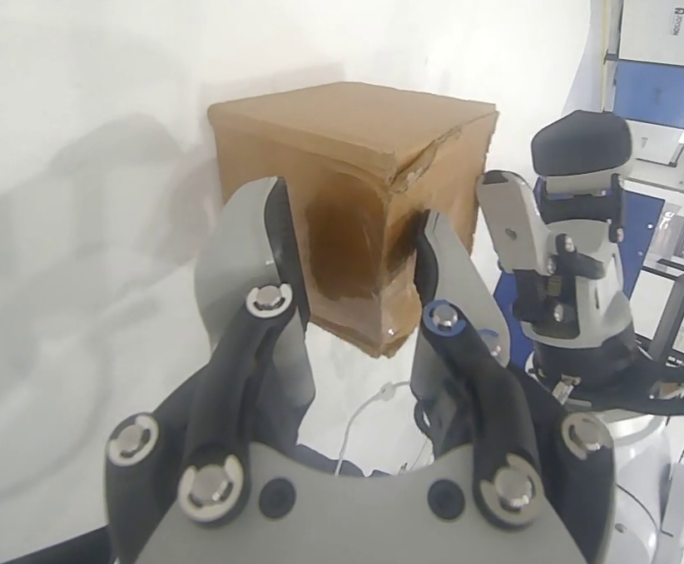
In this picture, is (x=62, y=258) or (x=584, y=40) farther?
(x=584, y=40)

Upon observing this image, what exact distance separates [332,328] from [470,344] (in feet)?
0.246

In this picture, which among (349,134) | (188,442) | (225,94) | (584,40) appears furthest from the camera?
(584,40)

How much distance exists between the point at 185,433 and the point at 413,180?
8.6 centimetres

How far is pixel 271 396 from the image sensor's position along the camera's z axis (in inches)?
3.50

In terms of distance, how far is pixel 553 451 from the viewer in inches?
2.87

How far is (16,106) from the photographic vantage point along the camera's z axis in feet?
0.328

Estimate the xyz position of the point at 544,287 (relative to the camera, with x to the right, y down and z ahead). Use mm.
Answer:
(96, 3, 184)

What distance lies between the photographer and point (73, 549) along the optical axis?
180 mm

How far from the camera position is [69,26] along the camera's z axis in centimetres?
10.0

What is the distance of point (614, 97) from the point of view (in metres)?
4.184

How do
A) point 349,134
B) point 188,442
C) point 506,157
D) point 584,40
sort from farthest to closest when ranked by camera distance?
point 584,40 → point 506,157 → point 349,134 → point 188,442

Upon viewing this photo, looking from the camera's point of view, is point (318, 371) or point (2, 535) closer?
point (2, 535)

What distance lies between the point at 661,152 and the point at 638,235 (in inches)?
227.22

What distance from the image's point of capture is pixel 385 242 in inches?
4.75

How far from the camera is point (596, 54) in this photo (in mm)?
3518

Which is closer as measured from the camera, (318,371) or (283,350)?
(283,350)

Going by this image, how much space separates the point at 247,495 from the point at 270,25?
15.5cm

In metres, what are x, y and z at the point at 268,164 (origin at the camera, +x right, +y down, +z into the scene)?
(-0.025, -0.039, 0.131)

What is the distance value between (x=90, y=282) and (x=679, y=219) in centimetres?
690.4

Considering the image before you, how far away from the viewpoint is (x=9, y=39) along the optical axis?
0.092 meters

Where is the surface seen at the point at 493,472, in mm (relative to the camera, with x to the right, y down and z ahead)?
(23, 30, 64)

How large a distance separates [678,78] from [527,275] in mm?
5178
